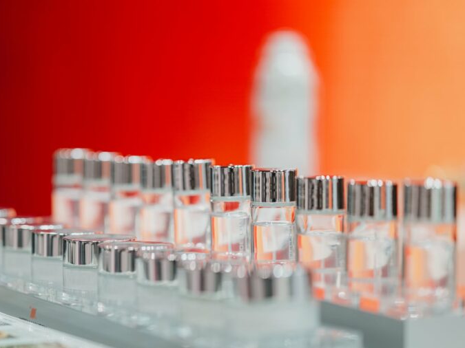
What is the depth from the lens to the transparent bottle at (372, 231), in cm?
95.6
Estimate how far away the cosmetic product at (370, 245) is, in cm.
95.6
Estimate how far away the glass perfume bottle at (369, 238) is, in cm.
95.6
